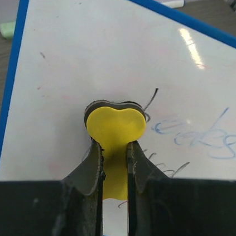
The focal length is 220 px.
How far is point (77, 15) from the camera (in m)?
0.132
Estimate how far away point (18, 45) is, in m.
0.139
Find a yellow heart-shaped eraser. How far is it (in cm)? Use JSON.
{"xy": [115, 128], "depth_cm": 13.0}
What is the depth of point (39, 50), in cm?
14.0
